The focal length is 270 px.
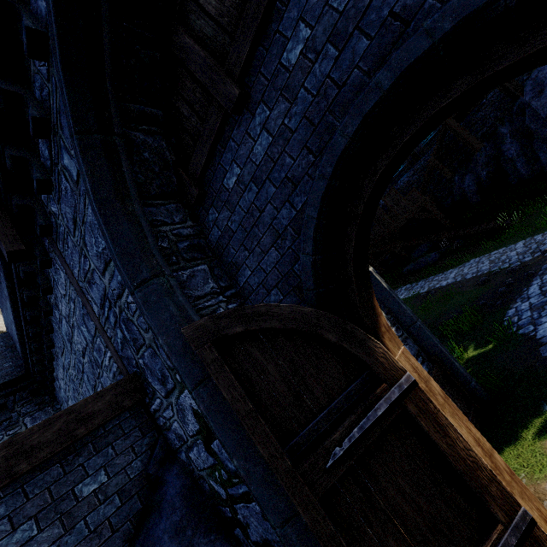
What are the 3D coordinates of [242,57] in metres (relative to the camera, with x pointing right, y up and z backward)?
(-0.29, 2.04, -2.58)

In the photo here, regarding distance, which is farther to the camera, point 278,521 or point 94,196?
point 94,196

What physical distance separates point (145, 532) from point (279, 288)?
351 centimetres

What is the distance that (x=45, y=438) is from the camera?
3305mm

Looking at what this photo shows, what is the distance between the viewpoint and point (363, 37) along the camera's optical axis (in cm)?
201

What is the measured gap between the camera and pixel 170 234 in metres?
3.46

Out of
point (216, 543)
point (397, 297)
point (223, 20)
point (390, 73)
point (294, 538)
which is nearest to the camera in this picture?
point (390, 73)

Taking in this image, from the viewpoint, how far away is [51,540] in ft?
10.4

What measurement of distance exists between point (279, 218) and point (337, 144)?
3.39 feet

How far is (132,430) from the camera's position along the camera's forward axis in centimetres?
416

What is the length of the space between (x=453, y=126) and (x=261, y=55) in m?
20.6

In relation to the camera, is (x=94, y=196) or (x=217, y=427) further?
(x=94, y=196)

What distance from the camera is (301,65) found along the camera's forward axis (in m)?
2.35

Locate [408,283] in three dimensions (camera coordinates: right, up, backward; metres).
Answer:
(8.53, -0.62, -17.22)

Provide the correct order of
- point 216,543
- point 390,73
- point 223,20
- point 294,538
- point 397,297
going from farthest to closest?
point 397,297, point 216,543, point 223,20, point 294,538, point 390,73

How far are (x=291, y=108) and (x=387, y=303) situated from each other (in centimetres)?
410

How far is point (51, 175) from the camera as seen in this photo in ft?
14.0

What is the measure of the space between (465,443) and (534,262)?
10457 millimetres

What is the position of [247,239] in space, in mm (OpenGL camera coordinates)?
(-316, 410, -3320)

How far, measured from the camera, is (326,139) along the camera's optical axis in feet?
7.82

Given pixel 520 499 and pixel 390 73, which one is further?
pixel 520 499

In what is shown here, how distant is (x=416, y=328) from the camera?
520 cm

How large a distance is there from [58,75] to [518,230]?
1835 centimetres
